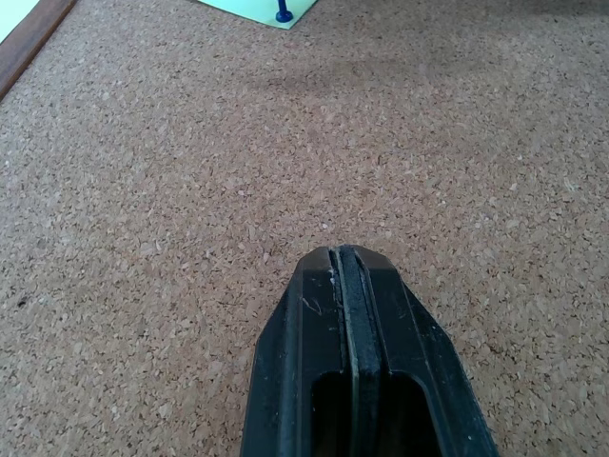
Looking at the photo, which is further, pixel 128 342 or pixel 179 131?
pixel 179 131

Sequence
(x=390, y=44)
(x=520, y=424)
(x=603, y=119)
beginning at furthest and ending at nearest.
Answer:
(x=390, y=44), (x=603, y=119), (x=520, y=424)

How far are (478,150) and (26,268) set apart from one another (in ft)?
0.493

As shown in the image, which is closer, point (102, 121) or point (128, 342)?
point (128, 342)

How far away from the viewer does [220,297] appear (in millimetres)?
106

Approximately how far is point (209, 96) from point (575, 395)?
0.490ft

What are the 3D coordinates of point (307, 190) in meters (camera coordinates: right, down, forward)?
(0.001, -0.013, 0.122)

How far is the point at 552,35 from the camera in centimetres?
15.0

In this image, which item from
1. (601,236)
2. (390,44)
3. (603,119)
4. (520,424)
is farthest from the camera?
(390,44)

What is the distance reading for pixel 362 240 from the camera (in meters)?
0.112

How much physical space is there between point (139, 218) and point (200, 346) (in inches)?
1.91

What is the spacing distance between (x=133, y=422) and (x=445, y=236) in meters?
0.097

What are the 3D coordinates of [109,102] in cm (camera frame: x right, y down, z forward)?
(-7.9, -5.2, 15.1)

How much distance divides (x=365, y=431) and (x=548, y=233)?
83 millimetres

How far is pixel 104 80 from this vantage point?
15.8 centimetres

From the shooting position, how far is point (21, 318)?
10.8cm

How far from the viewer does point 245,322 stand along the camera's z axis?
0.102 m

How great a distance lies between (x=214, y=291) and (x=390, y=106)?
9.1 cm

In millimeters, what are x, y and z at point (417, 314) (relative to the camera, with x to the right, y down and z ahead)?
(21, 16, 69)

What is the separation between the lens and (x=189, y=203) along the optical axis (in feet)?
0.404

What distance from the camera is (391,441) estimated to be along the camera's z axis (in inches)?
2.36

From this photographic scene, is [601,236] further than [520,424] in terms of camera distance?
Yes

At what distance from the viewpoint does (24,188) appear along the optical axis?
132mm
